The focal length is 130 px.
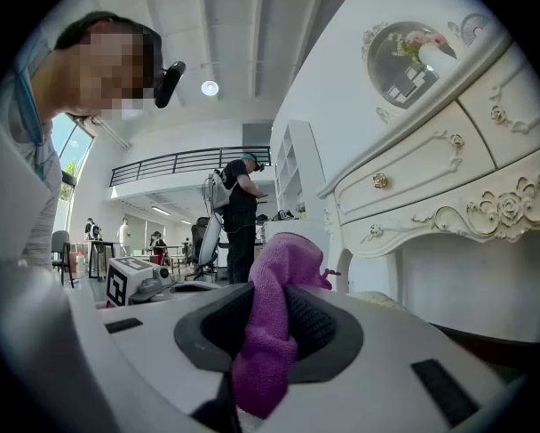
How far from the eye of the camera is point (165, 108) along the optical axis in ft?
12.022

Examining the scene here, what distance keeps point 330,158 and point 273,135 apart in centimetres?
271.1

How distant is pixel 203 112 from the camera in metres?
3.819

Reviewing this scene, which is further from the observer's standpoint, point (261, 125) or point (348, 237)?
point (261, 125)

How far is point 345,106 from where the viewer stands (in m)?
0.708

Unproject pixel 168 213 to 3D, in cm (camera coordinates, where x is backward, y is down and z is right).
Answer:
(-463.7, -11.2, -410.7)

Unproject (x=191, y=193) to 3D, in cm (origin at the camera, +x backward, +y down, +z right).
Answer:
(-379.3, -72.4, -245.4)

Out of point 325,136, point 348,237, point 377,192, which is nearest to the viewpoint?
point 377,192

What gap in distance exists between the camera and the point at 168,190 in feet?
10.981

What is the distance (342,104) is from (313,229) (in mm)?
989

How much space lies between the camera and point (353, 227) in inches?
12.37

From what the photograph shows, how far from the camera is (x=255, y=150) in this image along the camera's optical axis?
3866mm

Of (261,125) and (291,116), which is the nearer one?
(291,116)

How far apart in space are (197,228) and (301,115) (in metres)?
2.330

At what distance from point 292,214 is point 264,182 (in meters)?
2.678

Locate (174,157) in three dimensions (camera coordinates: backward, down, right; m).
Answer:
(-3.510, -1.865, -3.022)

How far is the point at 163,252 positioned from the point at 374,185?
14.888 feet

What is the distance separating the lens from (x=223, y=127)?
3894 millimetres

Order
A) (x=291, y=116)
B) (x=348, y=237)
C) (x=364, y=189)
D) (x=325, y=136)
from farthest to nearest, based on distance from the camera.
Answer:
(x=291, y=116) > (x=325, y=136) > (x=348, y=237) > (x=364, y=189)

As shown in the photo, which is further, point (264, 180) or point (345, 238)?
point (264, 180)

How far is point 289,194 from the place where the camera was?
5.938 feet

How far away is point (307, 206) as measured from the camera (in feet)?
3.568

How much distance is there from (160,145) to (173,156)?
918 millimetres
